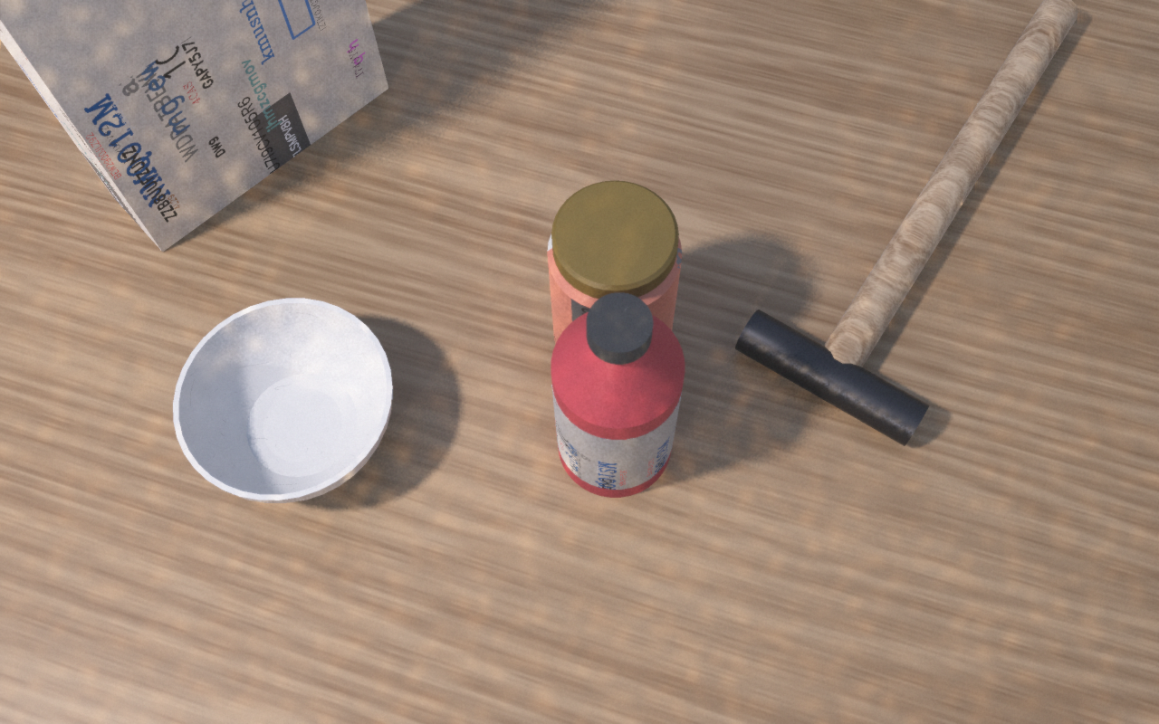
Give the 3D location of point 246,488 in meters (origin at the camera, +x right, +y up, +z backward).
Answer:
(-0.180, -0.068, -0.615)

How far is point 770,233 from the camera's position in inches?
27.78

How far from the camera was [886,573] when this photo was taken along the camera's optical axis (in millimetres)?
617

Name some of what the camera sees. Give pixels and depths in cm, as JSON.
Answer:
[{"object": "hammer", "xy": [908, 252], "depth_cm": 67.0}, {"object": "jar", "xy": [613, 251], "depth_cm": 56.7}]

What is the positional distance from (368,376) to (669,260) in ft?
0.635

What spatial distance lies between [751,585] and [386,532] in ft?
0.666

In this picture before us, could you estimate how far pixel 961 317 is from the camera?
680mm

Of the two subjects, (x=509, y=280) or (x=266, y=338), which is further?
(x=509, y=280)

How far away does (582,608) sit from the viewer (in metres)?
0.612

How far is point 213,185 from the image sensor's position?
695 millimetres

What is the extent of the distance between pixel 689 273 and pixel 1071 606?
28.3cm

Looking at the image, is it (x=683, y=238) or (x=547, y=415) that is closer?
(x=547, y=415)

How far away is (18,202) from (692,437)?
0.451 m

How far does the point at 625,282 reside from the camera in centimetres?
55.9

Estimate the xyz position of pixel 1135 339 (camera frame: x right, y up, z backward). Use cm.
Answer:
(32.9, 1.3, -67.2)

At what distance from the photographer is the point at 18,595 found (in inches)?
24.37

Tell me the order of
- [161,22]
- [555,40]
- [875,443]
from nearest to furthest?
[161,22]
[875,443]
[555,40]

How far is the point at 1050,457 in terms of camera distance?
643 mm
